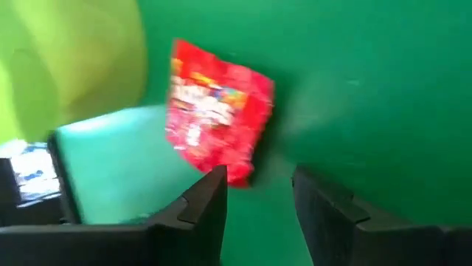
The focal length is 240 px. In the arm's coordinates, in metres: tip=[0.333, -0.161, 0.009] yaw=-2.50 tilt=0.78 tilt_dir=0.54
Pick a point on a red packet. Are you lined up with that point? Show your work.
Red packet: at (217, 111)
Going straight down, the gripper lands at: (280, 167)
Gap right in the picture ≈ -0.031 m
Gap up in the picture ≈ 0.026 m
Picture right, in the arm's axes = (cos(yaw), sin(yaw)) = (cos(-2.50), sin(-2.50)) = (-0.801, -0.598)
Picture up, in the arm's axes = (-sin(yaw), cos(yaw)) = (0.598, -0.801)
Move = gap right × picture right + gap up × picture up = -0.031 × (-0.801, -0.598) + 0.026 × (0.598, -0.801) = (0.040, -0.002) m
New position = tip + move = (0.333, -0.161) + (0.040, -0.002) = (0.373, -0.163) m
Length of the move = √(0.040² + (-0.002)²) = 0.040 m
Lined up (within 0.02 m)? 0.040 ≥ 0.02, so no
